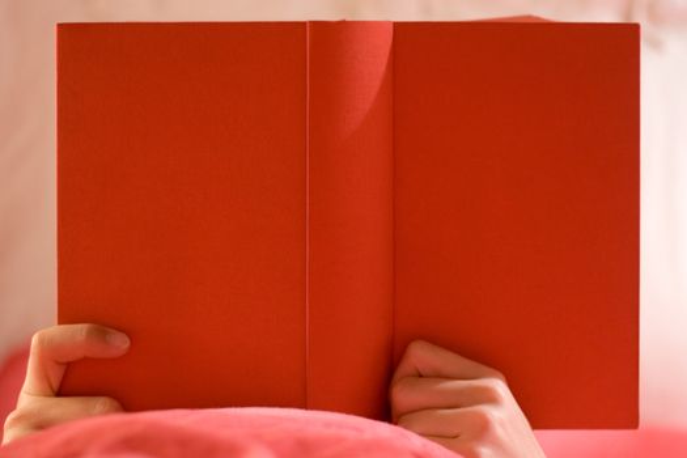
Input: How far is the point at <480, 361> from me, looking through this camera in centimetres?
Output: 72.3 cm
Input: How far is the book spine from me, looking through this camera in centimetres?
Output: 69.8 cm
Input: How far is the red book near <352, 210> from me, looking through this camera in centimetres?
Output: 69.8 cm
